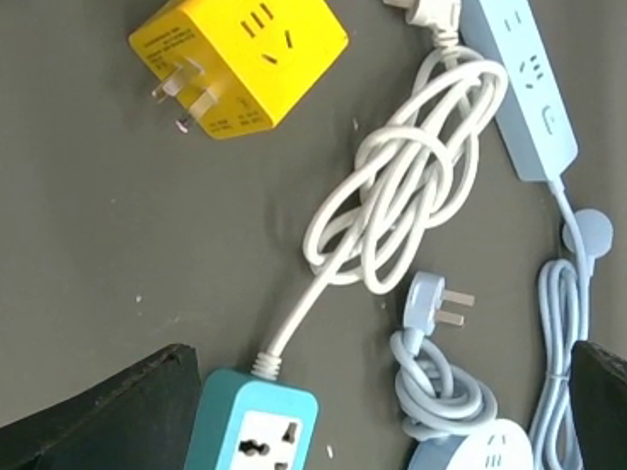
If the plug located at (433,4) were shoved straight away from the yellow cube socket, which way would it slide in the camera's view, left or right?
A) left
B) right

B

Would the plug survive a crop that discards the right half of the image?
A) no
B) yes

A

